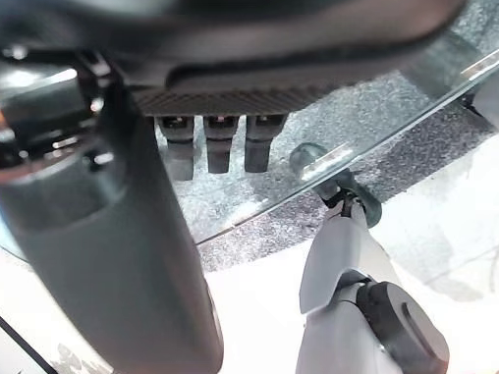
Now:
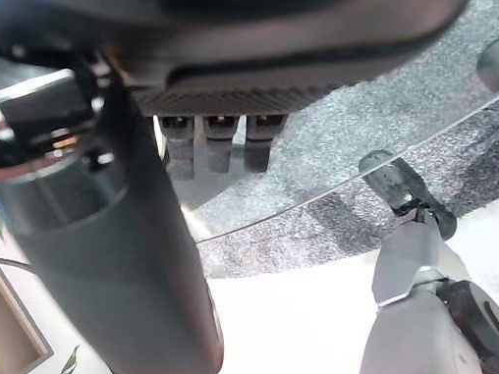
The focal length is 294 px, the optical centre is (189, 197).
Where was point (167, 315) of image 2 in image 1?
on the gripper
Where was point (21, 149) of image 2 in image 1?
on the gripper
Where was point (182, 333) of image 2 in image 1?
on the gripper
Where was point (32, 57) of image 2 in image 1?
on the gripper
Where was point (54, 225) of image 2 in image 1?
on the gripper
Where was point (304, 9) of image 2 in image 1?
on the gripper
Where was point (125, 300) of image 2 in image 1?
on the gripper
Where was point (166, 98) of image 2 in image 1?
on the gripper
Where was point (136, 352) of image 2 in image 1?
on the gripper
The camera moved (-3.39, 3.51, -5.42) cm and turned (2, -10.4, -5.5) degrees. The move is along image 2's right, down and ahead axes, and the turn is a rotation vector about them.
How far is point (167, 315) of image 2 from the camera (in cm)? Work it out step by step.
In image 1: it moves with the camera, so can't triangulate
Estimated depth ≈ 6.8 cm
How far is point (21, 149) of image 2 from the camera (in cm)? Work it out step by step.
In image 1: it moves with the camera, so can't triangulate
Estimated depth ≈ 5.2 cm
